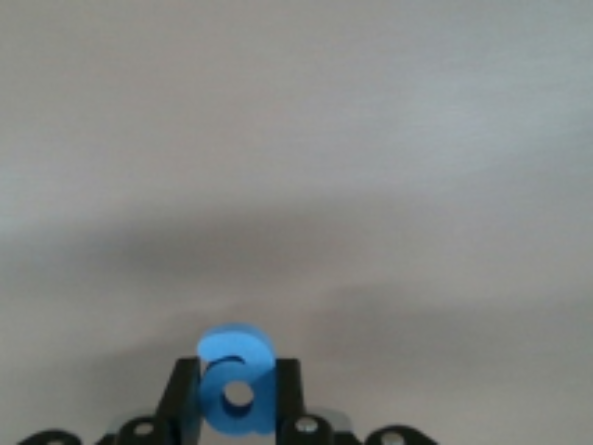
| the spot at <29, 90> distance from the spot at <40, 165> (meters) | 0.03 |
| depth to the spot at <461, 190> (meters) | 0.19 |
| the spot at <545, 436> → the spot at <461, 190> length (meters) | 0.10 |
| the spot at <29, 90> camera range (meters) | 0.20 |
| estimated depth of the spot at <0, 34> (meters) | 0.20 |
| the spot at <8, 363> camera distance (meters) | 0.21 |
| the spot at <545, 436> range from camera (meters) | 0.20 |
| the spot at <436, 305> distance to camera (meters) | 0.20 |
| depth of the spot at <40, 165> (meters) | 0.20 |
